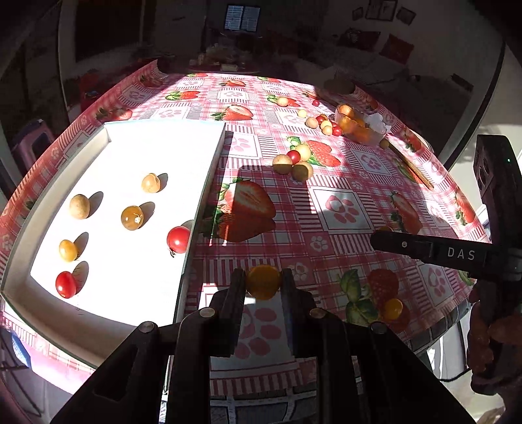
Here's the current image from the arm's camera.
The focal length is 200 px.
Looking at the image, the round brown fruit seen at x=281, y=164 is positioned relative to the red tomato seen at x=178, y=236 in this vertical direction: up.
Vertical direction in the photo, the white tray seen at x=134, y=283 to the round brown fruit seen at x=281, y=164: up.
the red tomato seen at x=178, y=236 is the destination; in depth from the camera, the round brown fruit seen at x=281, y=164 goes closer
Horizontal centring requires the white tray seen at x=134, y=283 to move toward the right.
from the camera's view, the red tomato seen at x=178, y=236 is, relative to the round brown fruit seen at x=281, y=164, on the left.
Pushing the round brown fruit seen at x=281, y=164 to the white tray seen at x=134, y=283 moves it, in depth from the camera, closer
